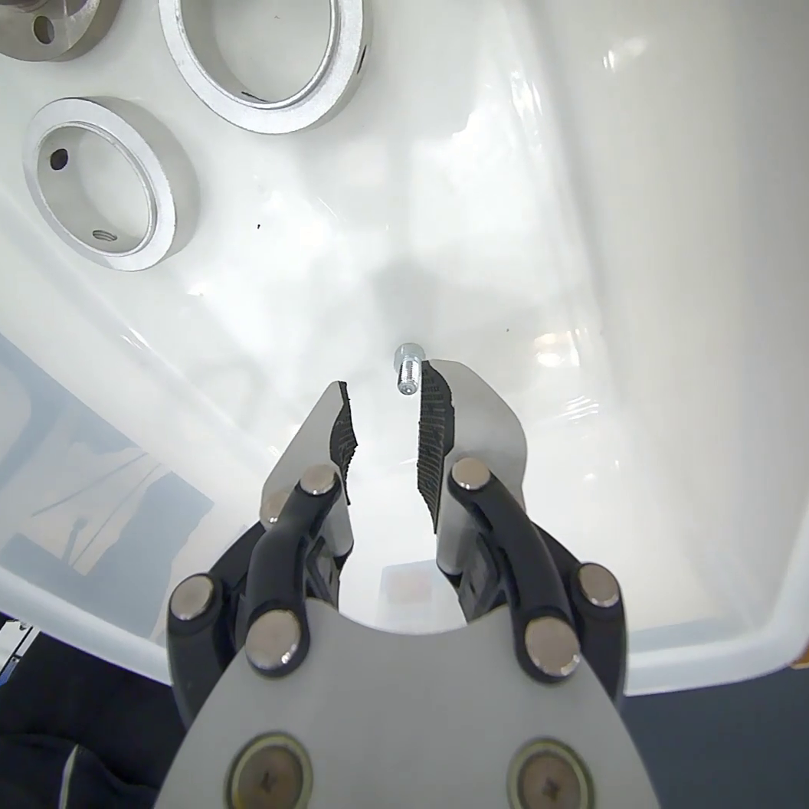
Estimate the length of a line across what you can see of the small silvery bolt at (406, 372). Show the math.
True size ≈ 2.1 cm
Opposite edges: (404, 394), (411, 343)
Apparent size = √((411 - 404)² + (394 - 343)²) = 51 px
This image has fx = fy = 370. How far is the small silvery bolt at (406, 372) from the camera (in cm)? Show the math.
Distance from the camera = focal length × true size / apparent size = 370 × 2.1 / 51 = 15.2 cm
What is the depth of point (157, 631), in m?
0.132
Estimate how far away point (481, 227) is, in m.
0.118
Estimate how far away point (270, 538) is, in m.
0.074
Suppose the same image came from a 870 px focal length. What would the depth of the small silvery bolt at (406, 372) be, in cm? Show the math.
Distance from the camera = focal length × true size / apparent size = 870 × 2.1 / 51 = 35.8 cm
